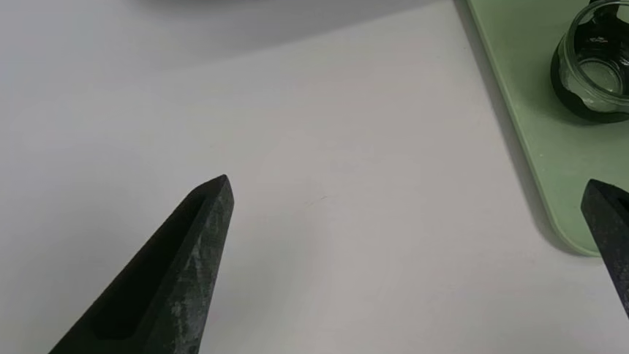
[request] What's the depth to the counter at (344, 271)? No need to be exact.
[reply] 12 in.
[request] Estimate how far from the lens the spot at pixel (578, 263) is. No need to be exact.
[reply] 12 in.
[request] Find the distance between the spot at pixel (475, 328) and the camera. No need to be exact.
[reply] 11 in.
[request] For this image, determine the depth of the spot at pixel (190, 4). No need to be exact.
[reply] 16 in.
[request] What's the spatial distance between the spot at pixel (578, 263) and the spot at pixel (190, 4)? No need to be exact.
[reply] 14 in.
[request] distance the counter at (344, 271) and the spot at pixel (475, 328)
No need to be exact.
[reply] 4 in.
